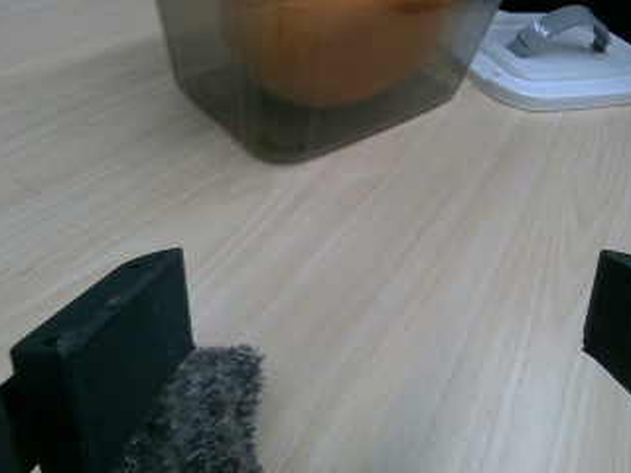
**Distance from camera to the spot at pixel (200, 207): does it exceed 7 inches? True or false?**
true

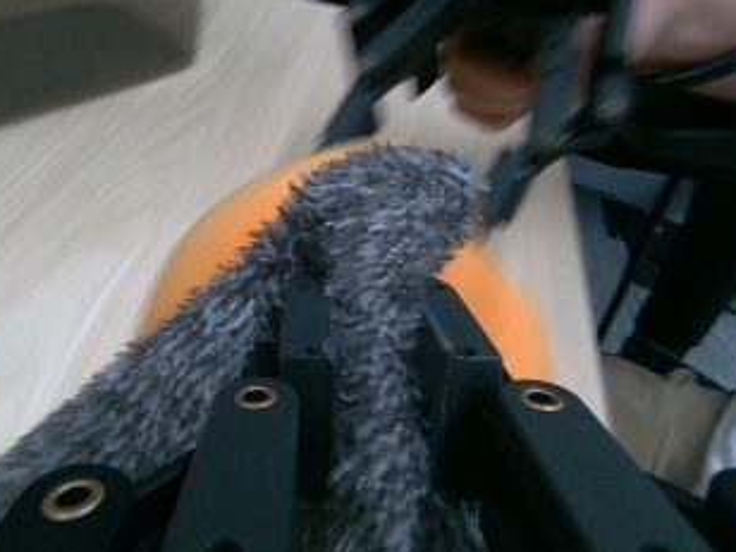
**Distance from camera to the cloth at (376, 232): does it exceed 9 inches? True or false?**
false

